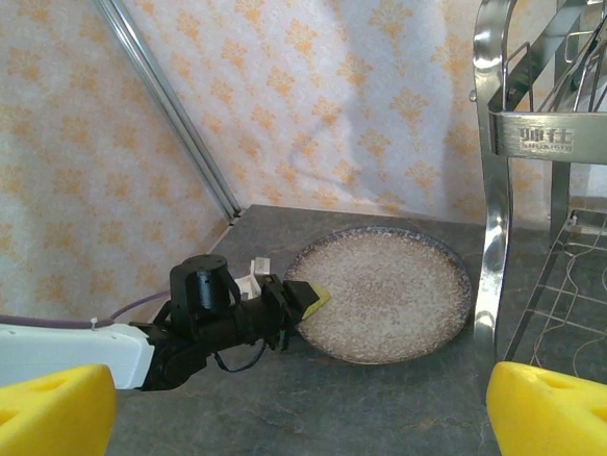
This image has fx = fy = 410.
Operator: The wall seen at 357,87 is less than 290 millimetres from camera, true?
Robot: No.
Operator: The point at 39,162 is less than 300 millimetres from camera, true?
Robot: No.
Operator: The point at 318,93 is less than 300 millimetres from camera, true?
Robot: No.
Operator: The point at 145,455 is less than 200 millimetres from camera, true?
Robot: No.
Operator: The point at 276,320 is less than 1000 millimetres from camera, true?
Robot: Yes.
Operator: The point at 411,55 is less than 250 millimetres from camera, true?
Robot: No.
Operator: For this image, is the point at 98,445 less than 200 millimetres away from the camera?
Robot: Yes.
